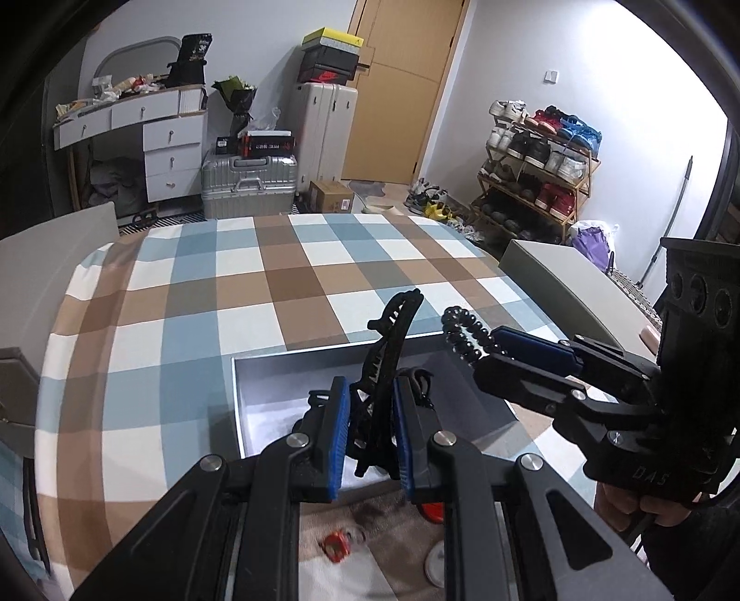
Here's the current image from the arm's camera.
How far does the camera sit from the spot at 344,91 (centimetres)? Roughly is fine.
117 cm, roughly.
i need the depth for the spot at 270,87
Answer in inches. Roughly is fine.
It's 52 in away.
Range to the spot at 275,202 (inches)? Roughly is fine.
It's 50 in away.
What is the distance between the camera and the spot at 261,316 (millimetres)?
That's 286 mm.
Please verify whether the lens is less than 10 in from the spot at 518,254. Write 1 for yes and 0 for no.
0
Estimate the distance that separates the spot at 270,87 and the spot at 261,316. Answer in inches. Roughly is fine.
It's about 75 in.
